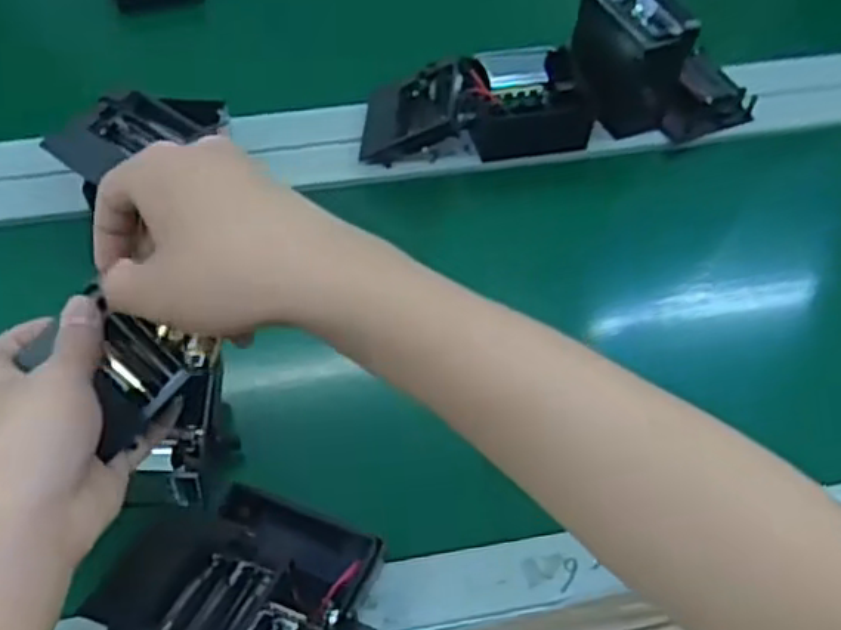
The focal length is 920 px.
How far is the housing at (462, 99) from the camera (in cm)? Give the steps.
Endpoints: (362, 133), (593, 112)
Real size ≈ 17.5 cm
Size in pixels = √((593 − 362)² + (133 − 112)²) = 232 px
Depth = focal length × real size / size in pixels = 920 × 17.5 / 232 = 69.4 cm
